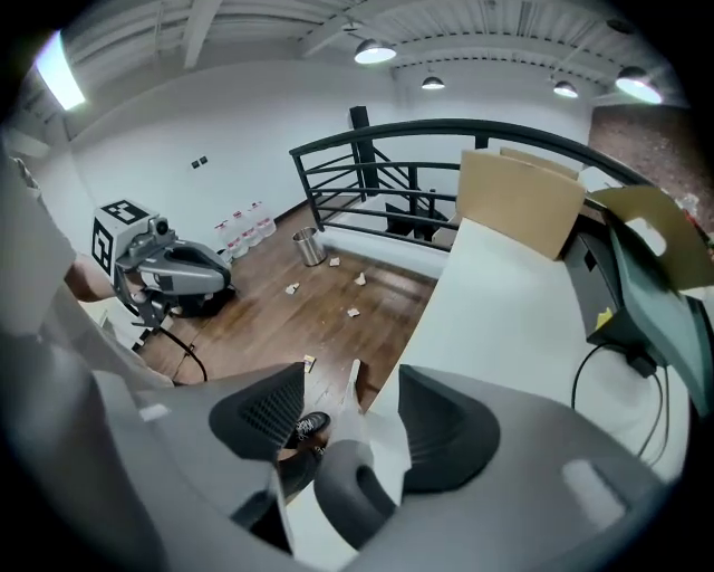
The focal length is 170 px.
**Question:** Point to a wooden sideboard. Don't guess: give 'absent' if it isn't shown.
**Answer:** absent

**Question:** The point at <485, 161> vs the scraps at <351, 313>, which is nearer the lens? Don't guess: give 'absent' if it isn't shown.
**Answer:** point at <485, 161>

